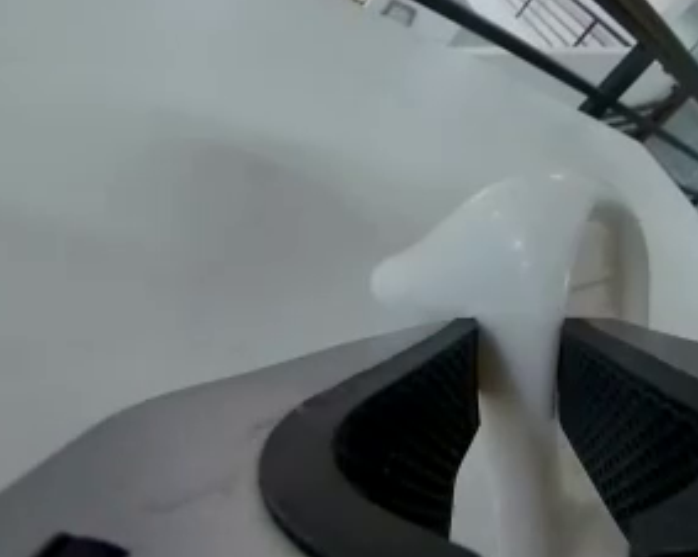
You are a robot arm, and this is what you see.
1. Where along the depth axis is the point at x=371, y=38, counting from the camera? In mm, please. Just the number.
366
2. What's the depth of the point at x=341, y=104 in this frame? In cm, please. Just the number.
28.3
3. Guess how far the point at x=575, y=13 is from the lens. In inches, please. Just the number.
153.3
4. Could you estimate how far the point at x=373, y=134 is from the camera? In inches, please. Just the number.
11.1
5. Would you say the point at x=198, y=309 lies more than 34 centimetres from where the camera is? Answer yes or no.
No
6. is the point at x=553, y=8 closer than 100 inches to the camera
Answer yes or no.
No
